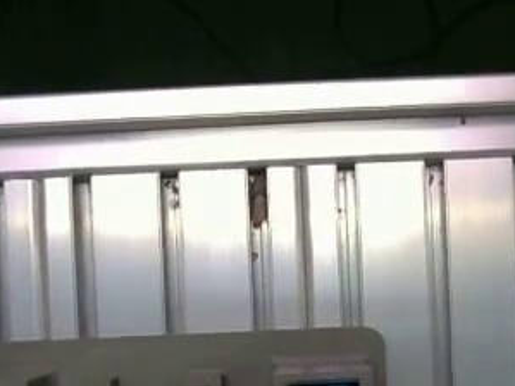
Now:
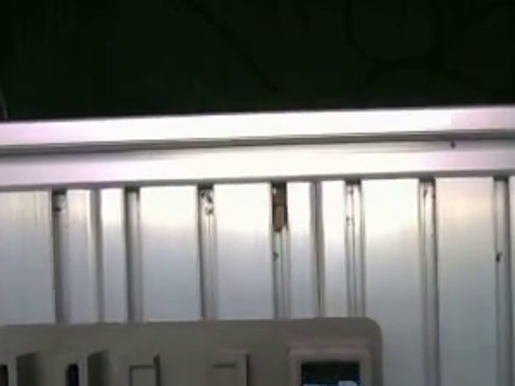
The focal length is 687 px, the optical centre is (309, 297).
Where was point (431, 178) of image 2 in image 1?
[439, 160]
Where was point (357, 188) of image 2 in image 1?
[350, 174]
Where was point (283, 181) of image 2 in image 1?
[262, 167]
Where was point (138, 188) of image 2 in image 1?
[89, 177]
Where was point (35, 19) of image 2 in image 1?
[10, 20]
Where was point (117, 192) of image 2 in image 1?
[65, 182]
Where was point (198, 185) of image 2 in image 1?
[161, 172]
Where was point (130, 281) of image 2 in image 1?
[80, 290]
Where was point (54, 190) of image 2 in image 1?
out of view
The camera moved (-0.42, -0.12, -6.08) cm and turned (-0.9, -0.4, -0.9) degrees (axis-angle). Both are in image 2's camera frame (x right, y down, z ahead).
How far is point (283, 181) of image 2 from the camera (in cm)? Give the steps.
Match in image 1: (262, 167)
Lens distortion: small
Without the rotation = (262, 167) rotated by (0.9, 0.4, 0.9) degrees = (269, 155)
Disparity in y = 155 - 181 = -26 px
Pixels from centre = 155 - 297 = -142 px
Depth = (focal length * move down - pixels from centre * move ahead) / disparity = (687 * (-0.12) - (-142) * (-6.08)) / (-26) = (-82.44 - 863.36) / (-26) = -945.8 / (-26) = 36.4 cm
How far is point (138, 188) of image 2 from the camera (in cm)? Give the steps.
Match in image 1: (89, 177)
Lens distortion: small
Without the rotation = (89, 177) rotated by (0.9, 0.4, 0.9) degrees = (96, 163)
Disparity in x = 96 - 138 = -42 px
Pixels from centre = 96 - 309 = -213 px
Depth = (focal length * move right - pixels from centre * move ahead) / disparity = (687 * (-0.42) - (-213) * (-6.08)) / (-42) = (-288.54 - 1295.04) / (-42) = -1583.58 / (-42) = 37.7 cm
